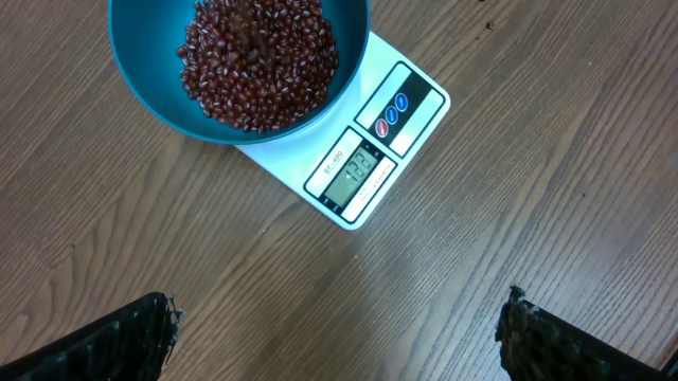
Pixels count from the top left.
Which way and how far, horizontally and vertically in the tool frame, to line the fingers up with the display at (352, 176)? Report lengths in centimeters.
The in-plane displacement from the gripper axis to the display at (352, 176) amounts to 1.1 cm to the right and 4.8 cm down.
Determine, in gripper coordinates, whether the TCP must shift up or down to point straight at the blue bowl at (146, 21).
In the gripper frame, the vertical direction toward the blue bowl at (146, 21) is up.
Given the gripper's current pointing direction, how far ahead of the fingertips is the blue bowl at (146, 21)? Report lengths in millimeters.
203 mm from the fingertips.
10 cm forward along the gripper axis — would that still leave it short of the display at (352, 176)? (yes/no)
Yes
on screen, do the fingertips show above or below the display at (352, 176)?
In the shot, the fingertips are below the display at (352, 176).
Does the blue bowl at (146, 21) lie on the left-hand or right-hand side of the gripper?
Left, as far as I can tell.
